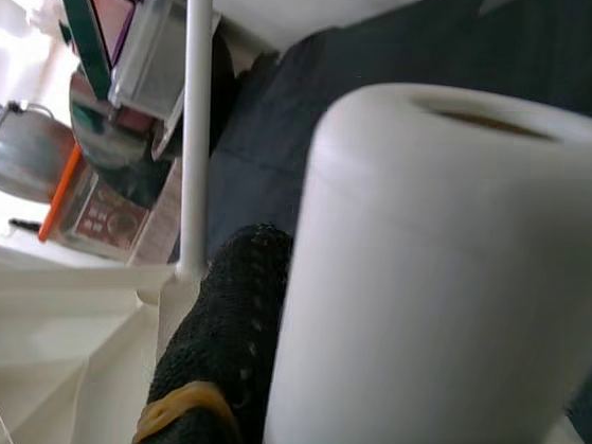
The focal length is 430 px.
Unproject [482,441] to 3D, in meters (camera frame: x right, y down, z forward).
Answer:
(0.027, 0.032, 0.063)

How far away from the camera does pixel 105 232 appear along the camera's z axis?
1307 millimetres

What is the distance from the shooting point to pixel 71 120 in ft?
3.891

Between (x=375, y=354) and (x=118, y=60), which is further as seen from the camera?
(x=118, y=60)

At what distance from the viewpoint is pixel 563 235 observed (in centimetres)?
5.2

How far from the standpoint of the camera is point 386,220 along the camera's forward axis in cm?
6.1

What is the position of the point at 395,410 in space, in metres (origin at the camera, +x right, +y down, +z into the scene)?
(0.014, 0.027, 0.061)

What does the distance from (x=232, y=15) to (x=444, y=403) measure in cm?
90.1

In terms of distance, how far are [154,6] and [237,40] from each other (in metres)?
0.185

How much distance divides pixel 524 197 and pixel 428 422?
34 mm

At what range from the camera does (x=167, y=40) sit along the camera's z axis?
867 millimetres

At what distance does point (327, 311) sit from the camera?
0.070 meters

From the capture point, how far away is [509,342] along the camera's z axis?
5.5 cm

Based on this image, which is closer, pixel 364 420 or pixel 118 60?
pixel 364 420

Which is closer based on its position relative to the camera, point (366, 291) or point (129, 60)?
point (366, 291)

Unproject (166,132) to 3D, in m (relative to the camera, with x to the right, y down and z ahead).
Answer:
(-0.281, -0.194, 0.936)

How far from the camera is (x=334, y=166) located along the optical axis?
0.069m

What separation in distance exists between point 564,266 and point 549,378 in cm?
1.9

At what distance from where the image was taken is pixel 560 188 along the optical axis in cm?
5.3
